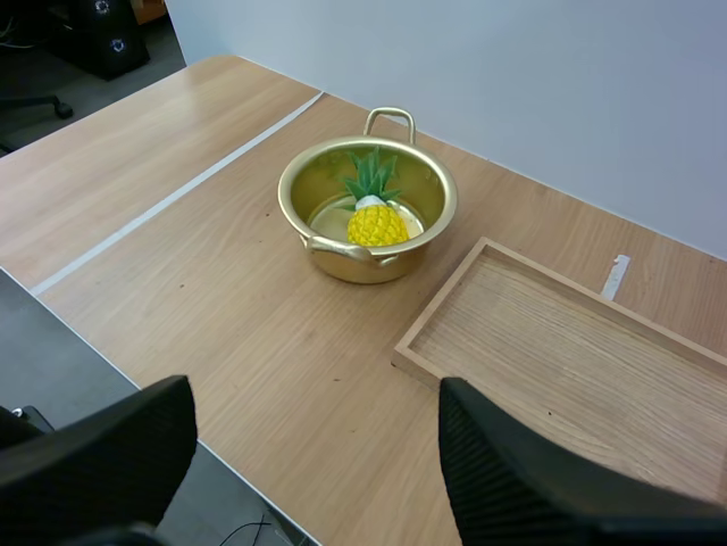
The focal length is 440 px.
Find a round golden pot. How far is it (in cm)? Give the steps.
Pixel: (311, 184)
Edge pixels: (333, 139), (412, 268)
Size in pixels = sqrt((412 - 333)^2 + (268 - 139)^2) = 151 px
Actual size ≈ 15.8 cm
Depth = focal length * actual size / size in pixels = 440 * 15.8 / 151 = 46.0 cm
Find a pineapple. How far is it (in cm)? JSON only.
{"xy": [377, 224], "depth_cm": 39.9}
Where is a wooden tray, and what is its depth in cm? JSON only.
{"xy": [629, 395], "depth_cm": 35.5}
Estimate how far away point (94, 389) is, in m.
1.120
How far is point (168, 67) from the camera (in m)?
2.039
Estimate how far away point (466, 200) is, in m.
0.506
